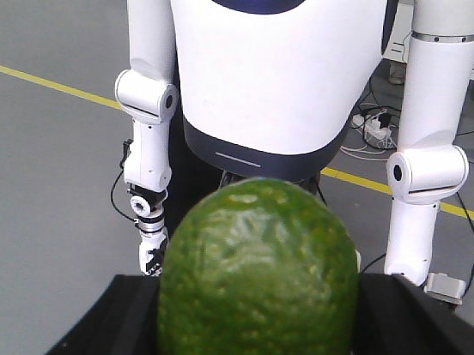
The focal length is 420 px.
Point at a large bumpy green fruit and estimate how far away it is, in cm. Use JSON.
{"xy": [259, 300], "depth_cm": 9.1}
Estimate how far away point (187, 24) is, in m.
0.56
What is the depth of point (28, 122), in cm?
219.0
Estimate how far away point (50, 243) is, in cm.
158.2
